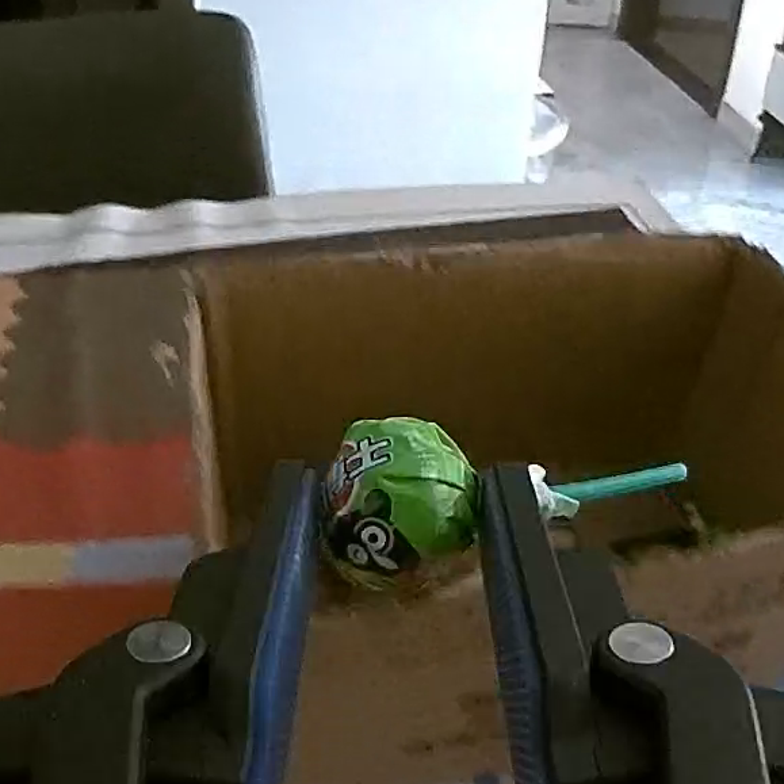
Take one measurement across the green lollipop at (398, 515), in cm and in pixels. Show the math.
Physical size: about 2.8 cm
Opposite edges: (398, 416), (398, 593)
Apparent size = 593 - 416 = 177 px
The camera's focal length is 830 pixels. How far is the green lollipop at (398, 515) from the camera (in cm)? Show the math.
Depth = focal length * physical size / apparent size = 830 * 2.8 / 177 = 13.1 cm
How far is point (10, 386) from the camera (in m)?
0.448
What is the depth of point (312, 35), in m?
1.337
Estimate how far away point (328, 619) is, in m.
0.181
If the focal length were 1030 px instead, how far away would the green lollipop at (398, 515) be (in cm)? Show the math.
Depth = focal length * physical size / apparent size = 1030 * 2.8 / 177 = 16.3 cm
